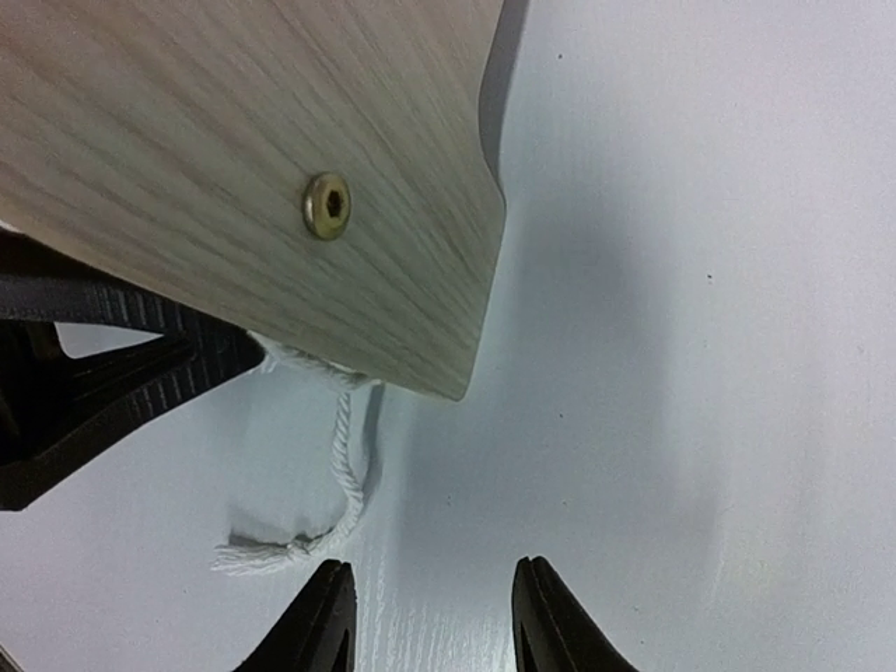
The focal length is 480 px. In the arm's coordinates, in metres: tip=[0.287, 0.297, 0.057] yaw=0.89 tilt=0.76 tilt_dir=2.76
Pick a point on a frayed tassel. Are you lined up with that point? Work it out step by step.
Frayed tassel: pixel (353, 501)
Going straight down, the gripper lands at: (487, 536)
Offset right in the image ≈ -0.049 m
Offset up in the image ≈ 0.012 m
Image right, in the arm's axes = (cos(yaw), sin(yaw)) = (cos(0.89), sin(0.89)) = (0.629, 0.777)
Image up, in the arm's axes = (-sin(yaw), cos(yaw)) = (-0.777, 0.629)
Move = offset right * image right + offset up * image up = -0.049 * (0.629, 0.777) + 0.012 * (-0.777, 0.629) = (-0.040, -0.031) m
Goal = tip + move = (0.287, 0.297) + (-0.040, -0.031) = (0.247, 0.266) m
Distance to move = sqrt((-0.040)^2 + (-0.031)^2) = 0.051 m
Lined up (within 0.02 m)? 0.051 >= 0.02, so no
